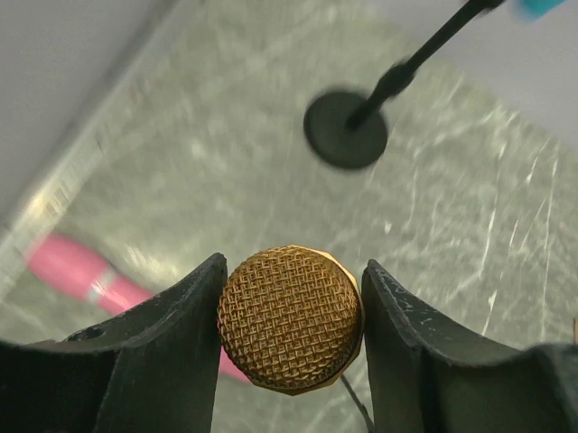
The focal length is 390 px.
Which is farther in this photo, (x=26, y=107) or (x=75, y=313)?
(x=75, y=313)

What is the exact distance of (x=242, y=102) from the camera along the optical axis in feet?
1.52

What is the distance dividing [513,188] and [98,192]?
20.98 inches

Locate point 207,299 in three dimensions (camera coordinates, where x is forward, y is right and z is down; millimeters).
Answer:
(112, -23, 23)

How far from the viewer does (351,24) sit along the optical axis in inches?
20.54

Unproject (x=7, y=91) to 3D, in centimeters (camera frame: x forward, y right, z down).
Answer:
(30.3, -20.9, -9.3)

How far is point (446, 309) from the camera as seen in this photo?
47.9 cm

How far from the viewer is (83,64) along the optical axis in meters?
0.38

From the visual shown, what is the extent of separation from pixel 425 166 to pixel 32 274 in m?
0.46

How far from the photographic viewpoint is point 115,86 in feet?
1.42

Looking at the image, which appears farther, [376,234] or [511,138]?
[511,138]

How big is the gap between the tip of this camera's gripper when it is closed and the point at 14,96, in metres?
0.29

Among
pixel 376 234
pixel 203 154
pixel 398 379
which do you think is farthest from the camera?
pixel 376 234

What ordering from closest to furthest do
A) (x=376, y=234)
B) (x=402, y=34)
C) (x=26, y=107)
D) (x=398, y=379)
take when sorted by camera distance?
(x=398, y=379), (x=26, y=107), (x=376, y=234), (x=402, y=34)

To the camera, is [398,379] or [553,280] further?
[553,280]

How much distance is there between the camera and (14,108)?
0.32 meters

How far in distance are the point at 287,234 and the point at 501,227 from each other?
30.7cm

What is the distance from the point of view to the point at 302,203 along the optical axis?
18.02 inches

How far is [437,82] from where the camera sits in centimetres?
54.0

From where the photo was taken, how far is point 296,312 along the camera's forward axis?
0.12 metres

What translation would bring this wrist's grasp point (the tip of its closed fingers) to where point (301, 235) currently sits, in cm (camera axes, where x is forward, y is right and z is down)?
(30.1, 1.1, 0.4)

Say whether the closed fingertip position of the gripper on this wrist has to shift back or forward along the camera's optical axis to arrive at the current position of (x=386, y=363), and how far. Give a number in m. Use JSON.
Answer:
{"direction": "back", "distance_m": 0.052}

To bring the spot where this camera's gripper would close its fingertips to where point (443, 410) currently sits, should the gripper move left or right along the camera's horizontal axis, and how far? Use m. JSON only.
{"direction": "right", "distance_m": 0.019}

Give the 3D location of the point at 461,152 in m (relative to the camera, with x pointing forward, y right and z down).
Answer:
(0.529, 0.242, -0.089)

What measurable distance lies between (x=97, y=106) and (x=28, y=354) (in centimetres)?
43.7

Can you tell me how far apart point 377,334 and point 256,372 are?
3.8 centimetres

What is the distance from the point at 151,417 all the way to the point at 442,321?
63mm
